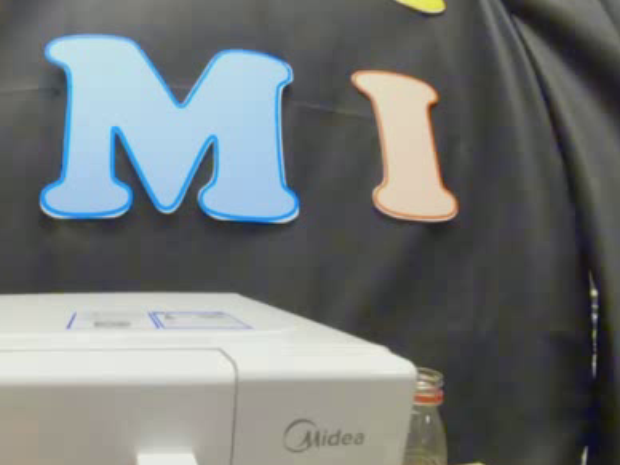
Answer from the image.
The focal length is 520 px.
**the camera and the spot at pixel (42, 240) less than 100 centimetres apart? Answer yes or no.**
yes

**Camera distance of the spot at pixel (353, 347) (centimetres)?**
Maybe 21.8 centimetres.

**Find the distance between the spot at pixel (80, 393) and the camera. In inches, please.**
Approximately 5.7 inches.

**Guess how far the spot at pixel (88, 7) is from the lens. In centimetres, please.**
Close to 68.3 centimetres.

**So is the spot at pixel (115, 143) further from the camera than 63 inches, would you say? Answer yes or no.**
no

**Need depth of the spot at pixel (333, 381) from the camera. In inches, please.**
Close to 7.2 inches.

